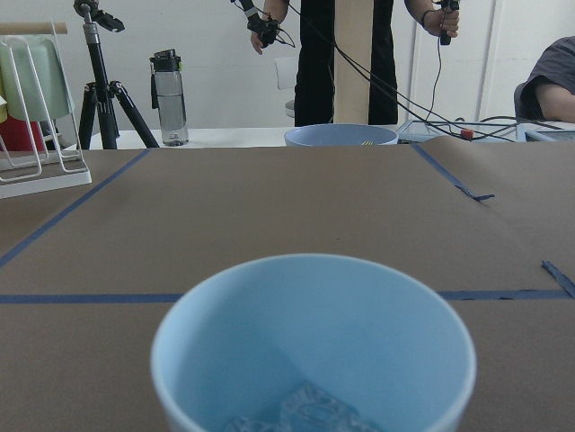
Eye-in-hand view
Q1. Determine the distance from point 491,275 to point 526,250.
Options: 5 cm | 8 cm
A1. 5 cm

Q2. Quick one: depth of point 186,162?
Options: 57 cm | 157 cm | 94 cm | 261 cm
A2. 57 cm

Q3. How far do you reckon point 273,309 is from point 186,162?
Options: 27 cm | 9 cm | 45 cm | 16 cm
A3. 45 cm

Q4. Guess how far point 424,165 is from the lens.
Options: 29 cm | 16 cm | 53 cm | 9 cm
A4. 53 cm

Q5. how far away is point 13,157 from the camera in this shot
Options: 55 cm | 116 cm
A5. 55 cm

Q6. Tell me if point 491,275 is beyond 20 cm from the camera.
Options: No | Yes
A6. Yes

